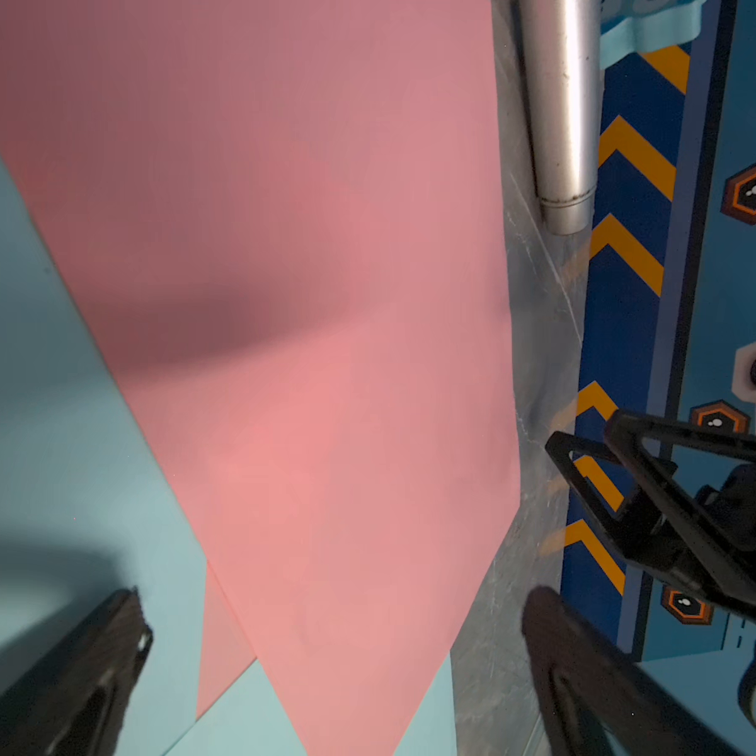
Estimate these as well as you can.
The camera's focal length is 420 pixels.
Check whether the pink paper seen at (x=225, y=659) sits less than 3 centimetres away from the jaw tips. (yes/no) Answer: no
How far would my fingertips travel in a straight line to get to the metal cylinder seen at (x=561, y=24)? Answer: approx. 24.7 centimetres
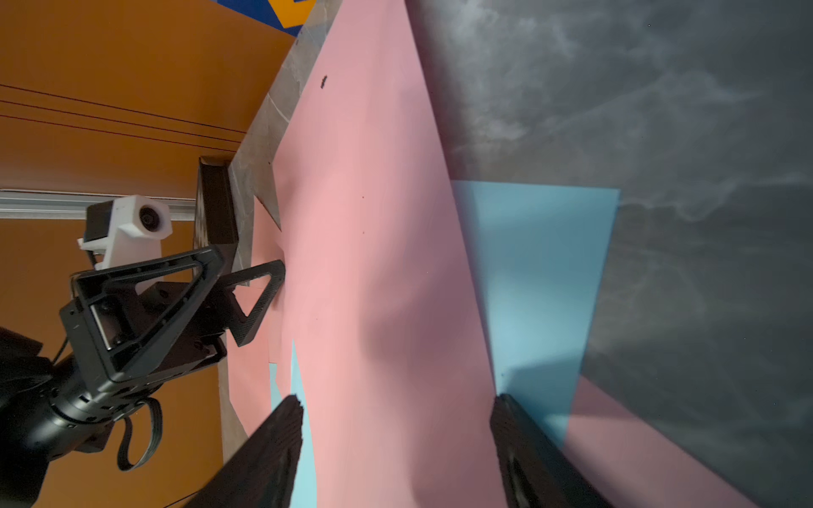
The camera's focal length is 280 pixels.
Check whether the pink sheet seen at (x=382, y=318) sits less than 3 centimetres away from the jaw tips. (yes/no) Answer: no
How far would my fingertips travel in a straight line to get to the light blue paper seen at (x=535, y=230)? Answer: approx. 7.0 centimetres
